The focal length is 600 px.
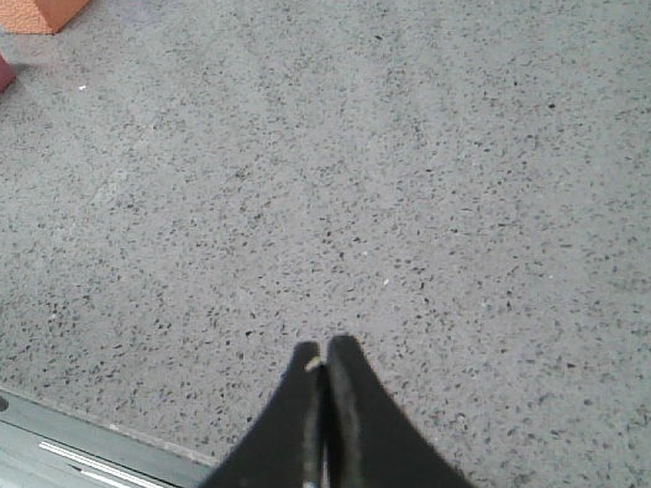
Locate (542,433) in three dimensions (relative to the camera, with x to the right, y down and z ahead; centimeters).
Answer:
(7.1, 6.2, 20.2)

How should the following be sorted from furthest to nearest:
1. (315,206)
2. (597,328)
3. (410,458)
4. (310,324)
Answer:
(315,206), (310,324), (597,328), (410,458)

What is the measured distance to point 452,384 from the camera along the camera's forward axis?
0.220m

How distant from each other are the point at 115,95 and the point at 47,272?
0.484 ft

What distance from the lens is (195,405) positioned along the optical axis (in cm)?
24.4

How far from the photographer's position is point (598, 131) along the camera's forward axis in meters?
0.275

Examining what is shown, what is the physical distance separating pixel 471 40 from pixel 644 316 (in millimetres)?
193

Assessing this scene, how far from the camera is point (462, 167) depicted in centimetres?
28.4

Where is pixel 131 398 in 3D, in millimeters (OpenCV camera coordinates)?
(-80, 64, 255)

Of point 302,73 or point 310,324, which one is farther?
point 302,73

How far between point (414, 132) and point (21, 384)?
0.219m

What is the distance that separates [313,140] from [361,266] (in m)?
0.093

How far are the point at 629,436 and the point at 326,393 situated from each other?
14.4 cm

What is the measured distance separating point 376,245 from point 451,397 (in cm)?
7.8

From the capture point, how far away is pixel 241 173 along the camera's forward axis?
0.326 m

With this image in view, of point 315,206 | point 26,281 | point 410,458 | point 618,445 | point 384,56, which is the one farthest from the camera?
point 384,56

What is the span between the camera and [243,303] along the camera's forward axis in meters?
0.270

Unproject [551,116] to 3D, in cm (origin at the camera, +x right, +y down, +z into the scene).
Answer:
(10.9, -6.1, 28.9)

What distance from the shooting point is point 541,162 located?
27.3 centimetres

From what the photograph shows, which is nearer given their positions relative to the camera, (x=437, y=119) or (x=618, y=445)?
(x=618, y=445)

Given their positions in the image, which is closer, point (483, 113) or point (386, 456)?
point (386, 456)

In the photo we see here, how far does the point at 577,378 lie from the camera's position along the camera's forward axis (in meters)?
0.210

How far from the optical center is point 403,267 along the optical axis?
0.847ft
